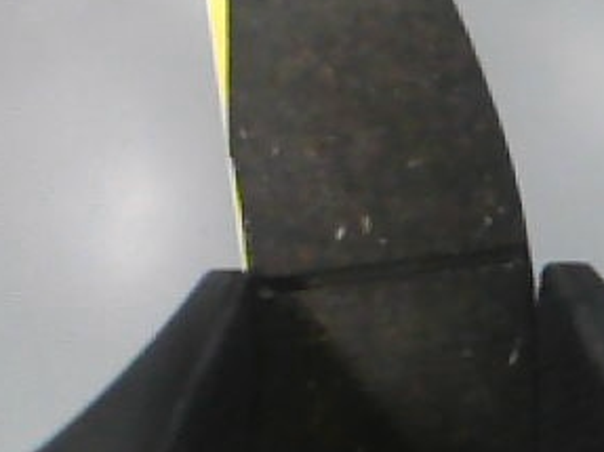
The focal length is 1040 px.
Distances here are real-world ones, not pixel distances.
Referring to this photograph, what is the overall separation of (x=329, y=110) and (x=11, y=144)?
213.8cm

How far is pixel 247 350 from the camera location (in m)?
0.12

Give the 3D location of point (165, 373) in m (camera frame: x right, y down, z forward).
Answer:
(-0.013, 0.014, 0.107)

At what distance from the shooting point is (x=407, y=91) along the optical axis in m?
0.12

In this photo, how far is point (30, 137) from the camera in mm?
2169

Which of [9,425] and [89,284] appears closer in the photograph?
[9,425]

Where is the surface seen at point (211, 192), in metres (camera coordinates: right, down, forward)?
(-0.160, -0.061, 1.876)

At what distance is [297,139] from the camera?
4.80 inches

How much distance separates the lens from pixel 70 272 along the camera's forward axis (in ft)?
5.91

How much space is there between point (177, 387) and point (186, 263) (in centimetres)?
164.5

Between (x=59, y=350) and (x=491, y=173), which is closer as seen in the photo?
(x=491, y=173)

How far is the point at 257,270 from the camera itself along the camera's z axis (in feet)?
0.39

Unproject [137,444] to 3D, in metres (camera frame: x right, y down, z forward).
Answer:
(-0.014, 0.018, 0.095)

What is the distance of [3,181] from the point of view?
206.2cm

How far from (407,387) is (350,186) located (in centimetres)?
2.3

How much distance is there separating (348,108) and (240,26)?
2.6 centimetres

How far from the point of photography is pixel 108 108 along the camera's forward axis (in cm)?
219.0

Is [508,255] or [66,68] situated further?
[66,68]

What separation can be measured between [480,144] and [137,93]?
213.8 centimetres

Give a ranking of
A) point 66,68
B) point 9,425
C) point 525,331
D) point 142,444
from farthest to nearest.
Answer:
point 66,68, point 9,425, point 525,331, point 142,444

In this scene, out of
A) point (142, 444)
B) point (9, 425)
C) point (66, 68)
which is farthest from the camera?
point (66, 68)

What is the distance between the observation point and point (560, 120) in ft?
5.96
